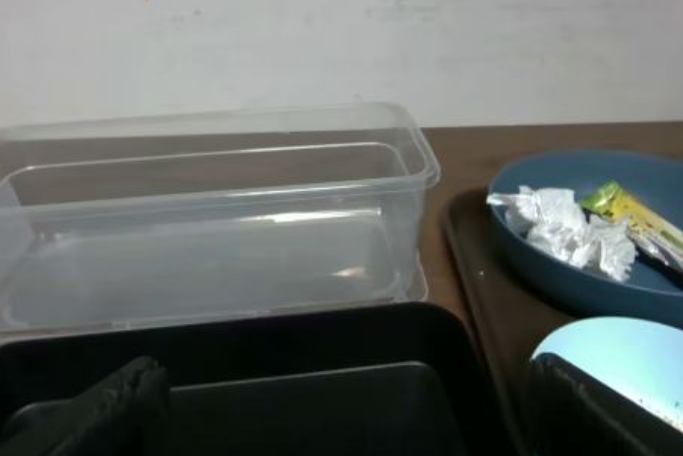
Which direction, left or right, do you sweep the yellow-green snack wrapper to get it farther from the gripper, as the camera sees it?
right
Should the camera pan left to bring the yellow-green snack wrapper to the centre of the shot?
no
